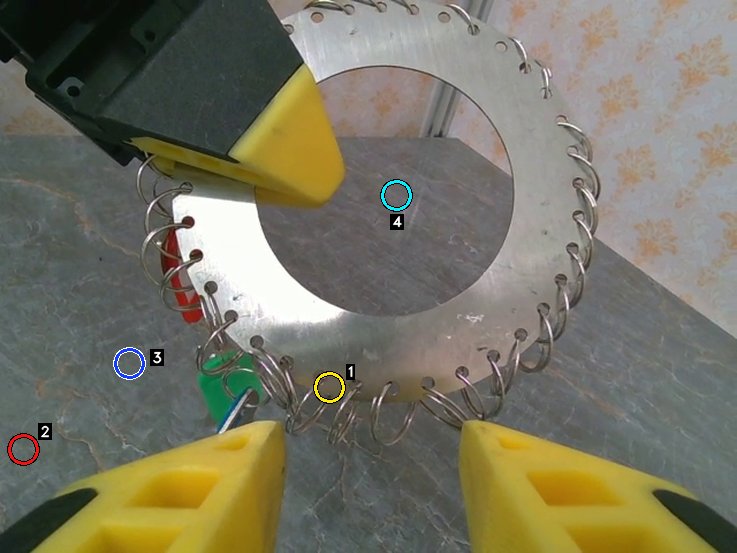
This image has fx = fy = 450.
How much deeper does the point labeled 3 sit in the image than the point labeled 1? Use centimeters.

approximately 15.1 cm

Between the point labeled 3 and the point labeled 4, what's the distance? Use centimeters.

approximately 37.0 cm

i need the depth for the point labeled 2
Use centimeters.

approximately 23.5 cm

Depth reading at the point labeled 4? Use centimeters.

approximately 56.8 cm

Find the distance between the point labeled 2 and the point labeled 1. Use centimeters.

approximately 20.4 cm

